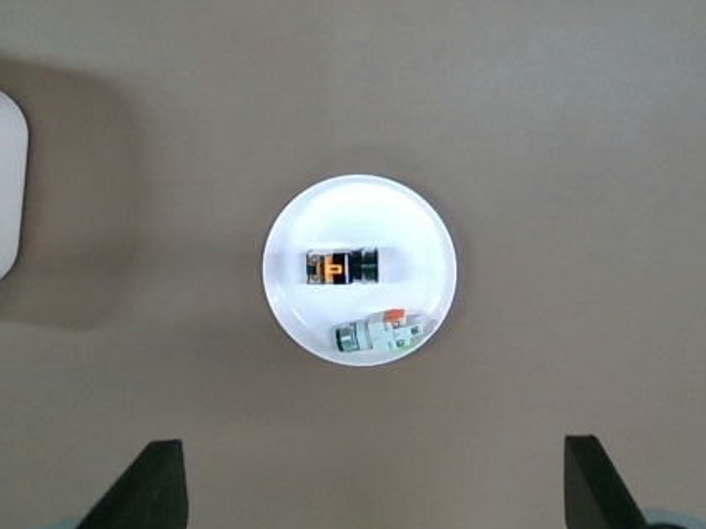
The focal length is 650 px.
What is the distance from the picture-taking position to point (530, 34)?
0.571 meters

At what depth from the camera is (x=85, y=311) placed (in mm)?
677

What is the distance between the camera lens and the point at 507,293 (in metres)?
0.620

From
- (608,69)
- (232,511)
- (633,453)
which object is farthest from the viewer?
(232,511)

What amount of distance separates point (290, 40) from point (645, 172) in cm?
35.8

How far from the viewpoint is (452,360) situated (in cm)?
63.9

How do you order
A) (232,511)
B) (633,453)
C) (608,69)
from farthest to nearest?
(232,511) > (633,453) > (608,69)

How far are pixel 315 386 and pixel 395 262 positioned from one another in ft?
0.499

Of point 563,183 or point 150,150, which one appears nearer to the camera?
point 563,183

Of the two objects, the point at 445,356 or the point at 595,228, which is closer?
the point at 595,228

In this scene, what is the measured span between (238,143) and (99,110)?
14.0 cm

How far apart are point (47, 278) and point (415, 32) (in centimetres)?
43.8

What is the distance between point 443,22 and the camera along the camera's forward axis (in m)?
0.580

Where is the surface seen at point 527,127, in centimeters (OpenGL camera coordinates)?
(16.4, 12.9, -58.8)

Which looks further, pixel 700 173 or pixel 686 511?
pixel 686 511

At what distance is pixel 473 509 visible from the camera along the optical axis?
2.182ft

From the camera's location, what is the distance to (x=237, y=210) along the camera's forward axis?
63.9 cm

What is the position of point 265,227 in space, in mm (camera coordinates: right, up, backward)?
(-84, 37, -638)

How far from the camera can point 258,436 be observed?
0.679m

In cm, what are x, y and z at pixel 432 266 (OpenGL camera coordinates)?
(7.7, -0.2, -61.7)

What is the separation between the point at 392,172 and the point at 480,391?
23.4cm

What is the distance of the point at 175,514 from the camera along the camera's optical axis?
0.152 metres

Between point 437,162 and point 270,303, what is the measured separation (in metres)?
0.208
